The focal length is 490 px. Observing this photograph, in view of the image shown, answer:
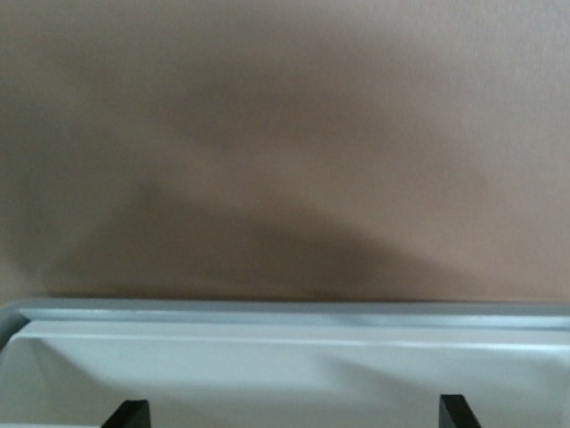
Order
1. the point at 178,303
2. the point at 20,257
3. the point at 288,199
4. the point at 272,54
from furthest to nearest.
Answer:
the point at 20,257
the point at 178,303
the point at 288,199
the point at 272,54

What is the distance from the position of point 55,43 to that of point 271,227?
0.372ft

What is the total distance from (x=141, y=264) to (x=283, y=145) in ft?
0.305

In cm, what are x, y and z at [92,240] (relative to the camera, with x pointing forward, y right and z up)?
(24.1, -9.0, -1.2)

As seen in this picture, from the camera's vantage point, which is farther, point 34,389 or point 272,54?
point 34,389

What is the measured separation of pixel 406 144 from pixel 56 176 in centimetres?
15.5

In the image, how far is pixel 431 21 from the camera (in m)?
0.171

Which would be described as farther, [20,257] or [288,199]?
[20,257]

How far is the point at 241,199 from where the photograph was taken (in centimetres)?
21.5

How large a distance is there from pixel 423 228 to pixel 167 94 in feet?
0.386

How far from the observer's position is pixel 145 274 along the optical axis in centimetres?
24.2

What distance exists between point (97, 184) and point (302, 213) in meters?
0.093

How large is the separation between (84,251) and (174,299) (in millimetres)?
48

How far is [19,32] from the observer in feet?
0.677

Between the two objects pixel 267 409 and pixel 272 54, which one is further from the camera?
pixel 267 409

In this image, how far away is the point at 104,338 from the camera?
0.722 ft

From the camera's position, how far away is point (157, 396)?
224 mm

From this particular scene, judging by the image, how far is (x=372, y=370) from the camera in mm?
202

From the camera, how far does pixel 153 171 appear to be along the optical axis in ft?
0.718

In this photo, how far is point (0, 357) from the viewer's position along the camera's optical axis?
0.220 meters

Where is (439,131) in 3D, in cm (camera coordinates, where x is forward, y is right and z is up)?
(18.5, 5.9, 3.2)

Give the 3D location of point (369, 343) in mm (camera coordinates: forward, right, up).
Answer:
(198, 35, -53)

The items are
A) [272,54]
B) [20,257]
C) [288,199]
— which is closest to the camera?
[272,54]
